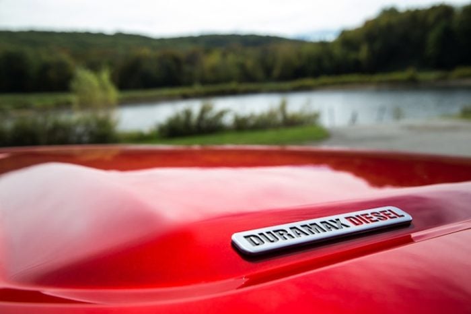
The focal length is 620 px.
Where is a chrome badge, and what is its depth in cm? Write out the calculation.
Position in the image: (318, 229)
Edges: (235, 244), (408, 214)
Apparent size = sqrt((408 - 235)^2 + (244 - 214)^2) = 176 px
True size: about 17.0 cm
Depth = focal length * true size / apparent size = 620 * 17.0 / 176 = 59.9 cm
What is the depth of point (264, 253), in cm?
59.5
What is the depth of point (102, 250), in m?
0.60
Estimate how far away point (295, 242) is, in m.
0.60
